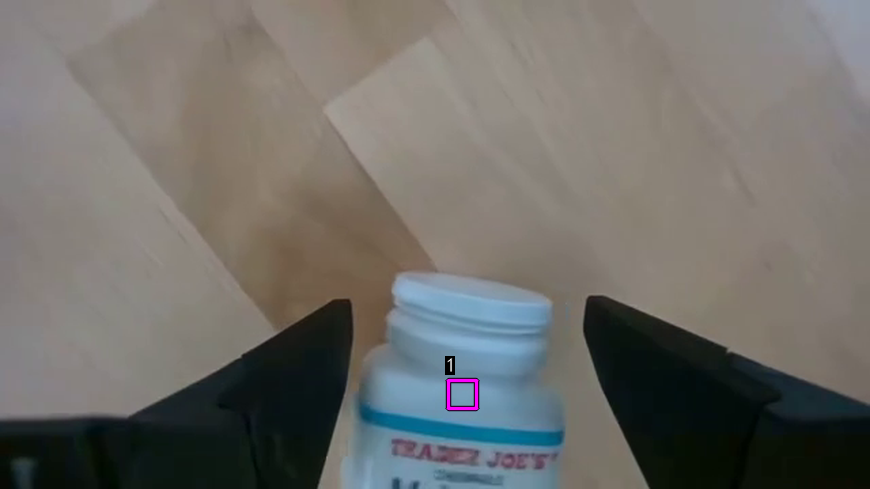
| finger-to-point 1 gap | 2.1 centimetres |
